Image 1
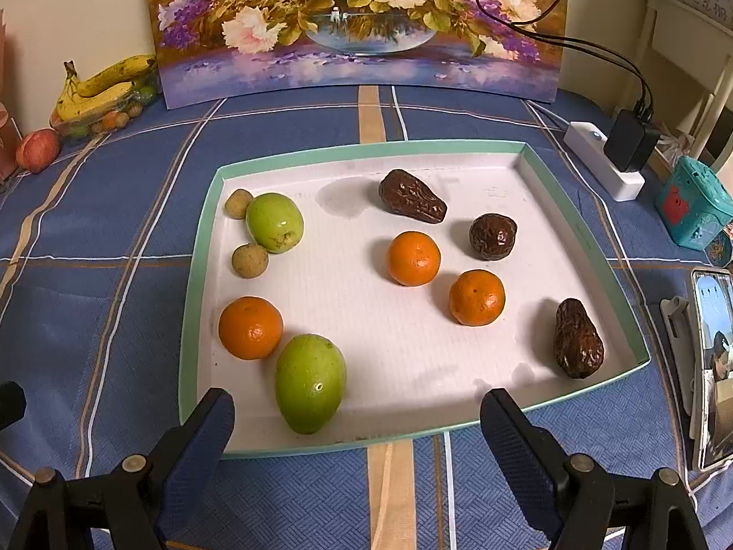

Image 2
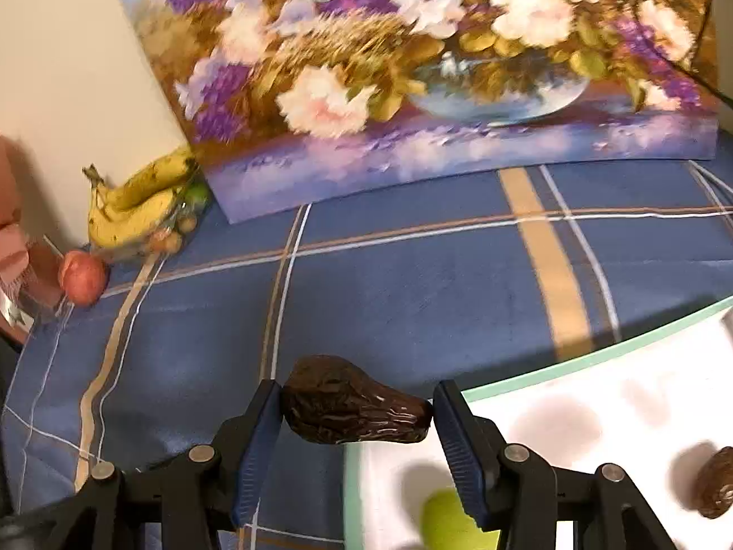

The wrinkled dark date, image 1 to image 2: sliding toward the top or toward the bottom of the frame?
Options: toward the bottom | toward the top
toward the bottom
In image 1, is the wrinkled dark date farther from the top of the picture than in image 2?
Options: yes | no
no
